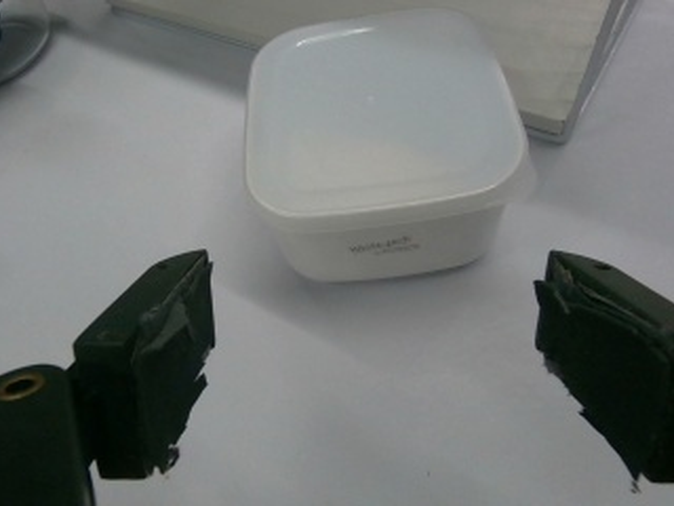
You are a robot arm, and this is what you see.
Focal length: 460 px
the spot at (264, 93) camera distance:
20.6 cm
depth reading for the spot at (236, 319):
22.1 cm
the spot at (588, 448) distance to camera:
17.1 cm
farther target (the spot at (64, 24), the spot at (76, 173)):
the spot at (64, 24)
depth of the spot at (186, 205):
26.5 cm
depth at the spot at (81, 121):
32.0 cm
